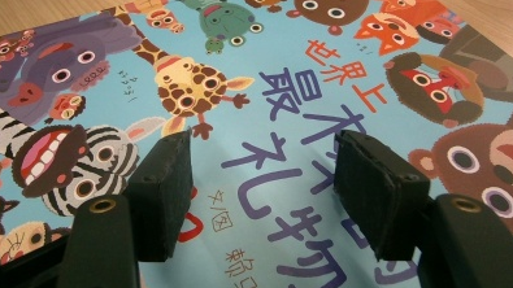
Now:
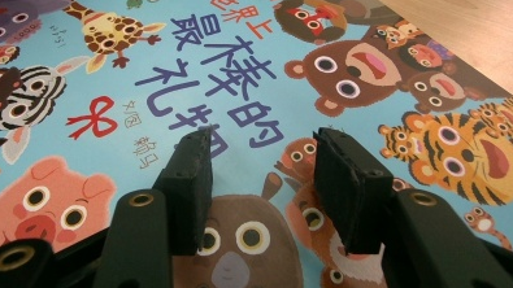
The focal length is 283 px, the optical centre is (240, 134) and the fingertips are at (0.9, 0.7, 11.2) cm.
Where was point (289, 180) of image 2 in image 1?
out of view
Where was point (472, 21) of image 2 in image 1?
out of view
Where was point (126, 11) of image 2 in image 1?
[205, 56]
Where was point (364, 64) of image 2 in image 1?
out of view
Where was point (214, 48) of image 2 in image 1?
[317, 121]
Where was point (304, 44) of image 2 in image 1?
[430, 126]
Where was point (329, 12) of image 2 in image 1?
[457, 78]
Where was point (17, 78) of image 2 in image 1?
[83, 141]
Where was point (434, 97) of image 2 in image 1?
out of view
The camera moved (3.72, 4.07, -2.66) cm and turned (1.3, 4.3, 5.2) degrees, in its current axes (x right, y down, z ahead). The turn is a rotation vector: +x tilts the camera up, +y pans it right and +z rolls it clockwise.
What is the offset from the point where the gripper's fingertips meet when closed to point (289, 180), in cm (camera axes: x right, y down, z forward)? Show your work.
Same point in image 1: out of view, so can't triangulate
Depth by eye ~ 11.1 cm
Right of the camera = (x - centre x) * depth / focal length = (289 - 240) * 11.1 / 283 = 1.9 cm
Down from the camera = (y - centre y) * depth / focal length = (180 - 134) * 11.1 / 283 = 1.8 cm
Offset = (right, down, depth) - fingertips = (1.9, 1.8, 11.1) - (0.9, 0.7, 11.2) = (1.0, 1.1, -0.1) cm
Between the fingers? maybe
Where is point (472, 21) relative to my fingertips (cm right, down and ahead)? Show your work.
Same point in image 1: out of view, so can't triangulate
Depth by eye ~ 19.5 cm
Right of the camera ~ 16.1 cm
Down from the camera ~ -7.9 cm
Offset = (right, down, depth) - fingertips = (16.1, -7.9, 19.5) - (0.9, 0.7, 11.2) = (15.2, -8.6, 8.3) cm
Between the fingers? no
